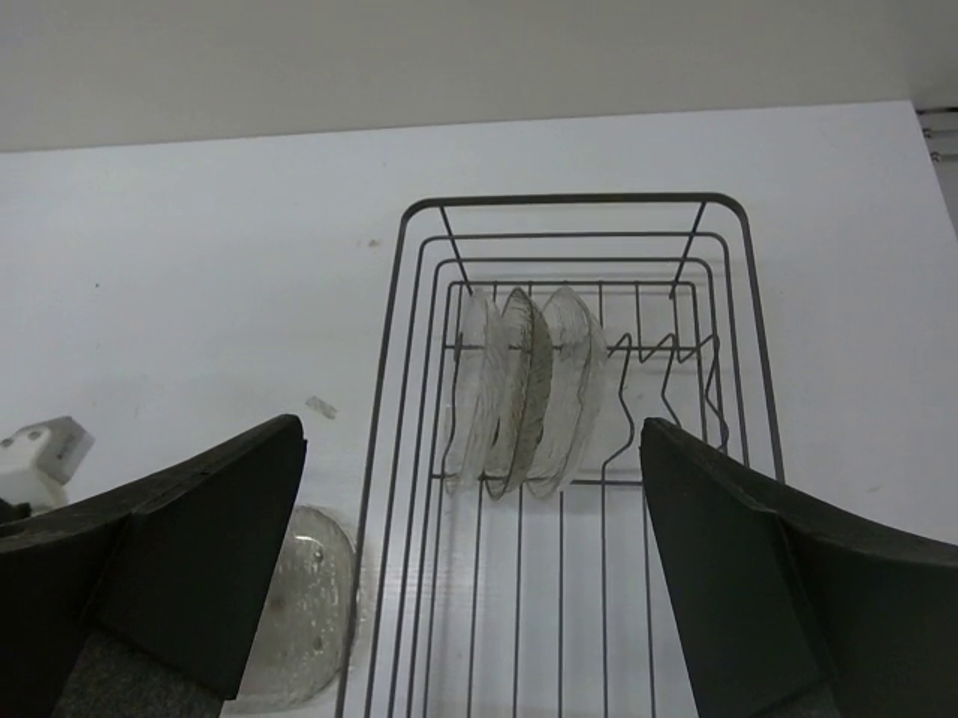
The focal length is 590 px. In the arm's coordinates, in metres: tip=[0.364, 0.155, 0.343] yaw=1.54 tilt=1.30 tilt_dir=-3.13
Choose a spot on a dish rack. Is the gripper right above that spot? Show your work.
Dish rack: at (520, 605)
Where the gripper would land: (547, 557)
Error right in the image ≈ -0.021 m
Error up in the image ≈ -0.034 m
Image right, in the arm's axes = (cos(yaw), sin(yaw)) = (cos(1.54), sin(1.54)) = (0.031, 1.000)
Image up, in the arm's axes = (-sin(yaw), cos(yaw)) = (-1.000, 0.031)
Move = error right × image right + error up × image up = -0.021 × (0.031, 1.000) + (-0.034) × (-1.000, 0.031) = (0.033, -0.022) m
New position = tip + move = (0.364, 0.155) + (0.033, -0.022) = (0.397, 0.133) m
Length of the move = √(0.033² + (-0.022)²) = 0.040 m
Lined up (within 0.02 m)? 0.040 ≥ 0.02, so no
